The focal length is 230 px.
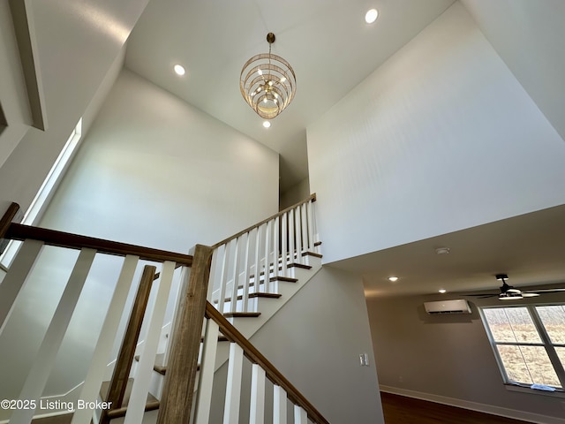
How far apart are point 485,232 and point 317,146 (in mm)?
2833

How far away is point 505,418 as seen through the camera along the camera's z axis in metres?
4.62

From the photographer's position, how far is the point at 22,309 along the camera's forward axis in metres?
2.08

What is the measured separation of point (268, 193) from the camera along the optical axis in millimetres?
4730

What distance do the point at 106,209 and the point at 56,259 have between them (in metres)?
0.70

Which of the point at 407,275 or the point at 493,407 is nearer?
the point at 407,275

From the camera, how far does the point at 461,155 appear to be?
227 centimetres

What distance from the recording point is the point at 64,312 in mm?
738

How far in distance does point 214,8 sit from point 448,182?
11.5 ft

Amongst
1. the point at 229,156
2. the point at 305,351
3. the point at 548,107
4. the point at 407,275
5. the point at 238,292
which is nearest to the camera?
the point at 548,107

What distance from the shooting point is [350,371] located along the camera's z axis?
2.79 m

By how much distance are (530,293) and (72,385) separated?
6.39 metres

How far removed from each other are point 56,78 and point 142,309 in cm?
161

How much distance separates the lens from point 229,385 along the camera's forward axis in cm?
117

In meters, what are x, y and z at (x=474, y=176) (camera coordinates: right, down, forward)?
(1.81, -0.34, 2.14)

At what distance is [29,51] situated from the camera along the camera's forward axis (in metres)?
0.59

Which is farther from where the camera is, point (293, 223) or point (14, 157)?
point (293, 223)

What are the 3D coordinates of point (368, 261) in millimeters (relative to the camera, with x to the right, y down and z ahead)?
(1144, 663, 3008)

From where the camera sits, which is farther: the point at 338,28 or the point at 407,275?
the point at 407,275

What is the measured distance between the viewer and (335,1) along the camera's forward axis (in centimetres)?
283

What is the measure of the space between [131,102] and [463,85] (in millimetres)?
4403

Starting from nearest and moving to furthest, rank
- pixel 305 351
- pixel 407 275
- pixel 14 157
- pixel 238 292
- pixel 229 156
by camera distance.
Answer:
pixel 14 157, pixel 305 351, pixel 238 292, pixel 407 275, pixel 229 156

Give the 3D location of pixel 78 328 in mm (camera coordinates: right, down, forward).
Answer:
(-2043, 1160, 2262)
